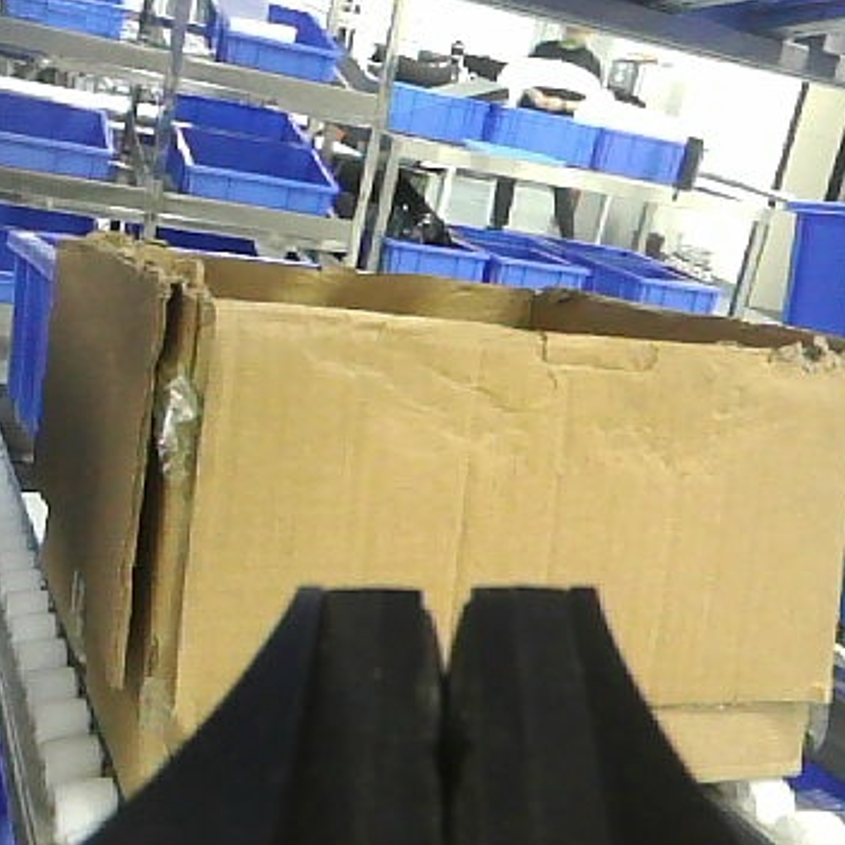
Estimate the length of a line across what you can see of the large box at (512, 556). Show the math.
True span ~ 39.1 cm
Edges: (47, 500), (841, 597)
Span in pixels = sqrt((841 - 47)**2 + (597 - 500)**2) = 800 px
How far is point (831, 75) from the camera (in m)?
1.075
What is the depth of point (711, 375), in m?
0.508
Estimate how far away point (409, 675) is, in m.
0.097
